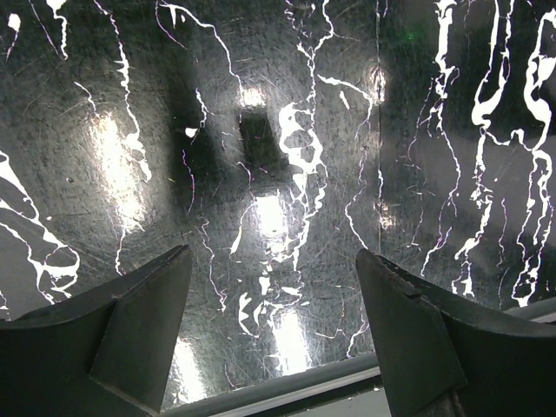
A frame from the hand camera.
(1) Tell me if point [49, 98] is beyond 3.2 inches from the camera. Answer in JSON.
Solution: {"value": true}
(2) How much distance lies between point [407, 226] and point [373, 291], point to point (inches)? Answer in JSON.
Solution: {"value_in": 5.1}
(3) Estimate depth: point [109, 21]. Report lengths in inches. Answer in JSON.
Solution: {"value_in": 6.3}
